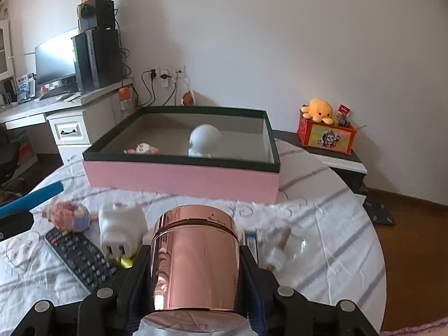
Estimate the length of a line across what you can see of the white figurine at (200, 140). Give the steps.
Real size ≈ 4.3 cm
Edges: (189, 139), (219, 143)
Apparent size = √((219 - 189)² + (143 - 139)²) = 30 px
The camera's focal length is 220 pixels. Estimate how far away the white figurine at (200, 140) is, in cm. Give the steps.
Depth = focal length · real size / apparent size = 220 · 4.3 / 30 = 31.5 cm
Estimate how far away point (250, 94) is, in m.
1.192
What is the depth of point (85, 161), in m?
0.298
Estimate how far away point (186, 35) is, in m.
1.049
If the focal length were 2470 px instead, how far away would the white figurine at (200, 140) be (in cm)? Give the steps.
Depth = focal length · real size / apparent size = 2470 · 4.3 / 30 = 354.0 cm
